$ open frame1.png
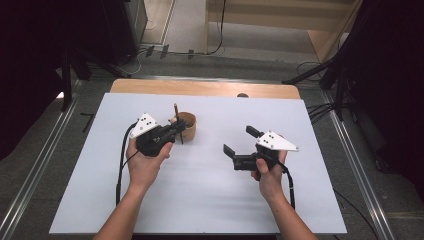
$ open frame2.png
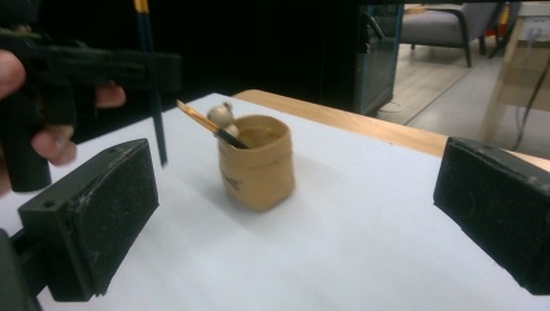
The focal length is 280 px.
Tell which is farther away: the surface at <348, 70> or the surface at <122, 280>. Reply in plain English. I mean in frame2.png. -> The surface at <348, 70> lies farther out.
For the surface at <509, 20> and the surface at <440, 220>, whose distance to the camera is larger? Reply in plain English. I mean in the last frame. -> Probably the surface at <509, 20>.
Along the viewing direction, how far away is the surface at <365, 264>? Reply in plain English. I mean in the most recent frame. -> It's 23.0 cm away.
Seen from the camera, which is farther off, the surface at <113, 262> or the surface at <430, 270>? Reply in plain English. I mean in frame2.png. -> The surface at <430, 270> is further.
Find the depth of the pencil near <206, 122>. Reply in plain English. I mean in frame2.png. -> Looks like 24.2 cm.
